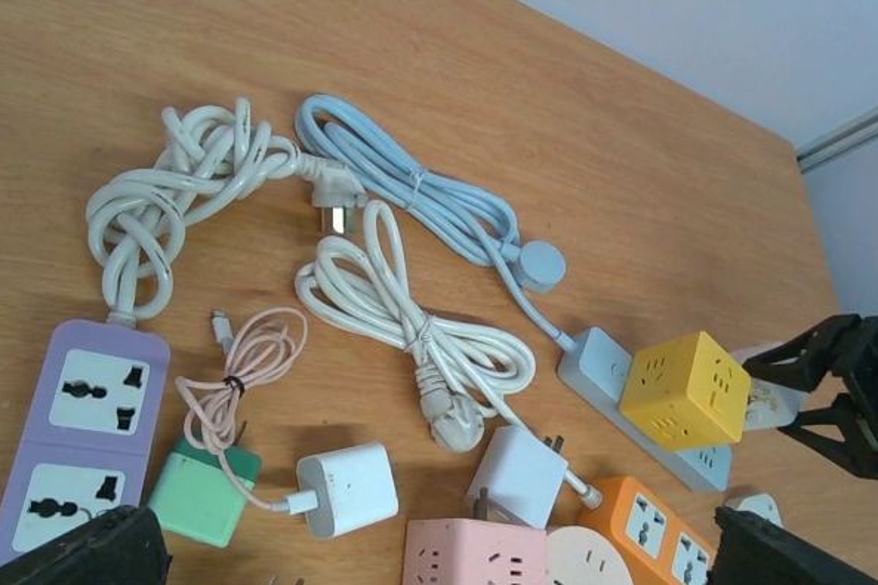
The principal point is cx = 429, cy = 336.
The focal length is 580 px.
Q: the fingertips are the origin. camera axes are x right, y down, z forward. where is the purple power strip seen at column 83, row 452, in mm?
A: (-146, 15, 146)
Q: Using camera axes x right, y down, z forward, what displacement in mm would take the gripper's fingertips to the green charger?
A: (-107, 42, 166)
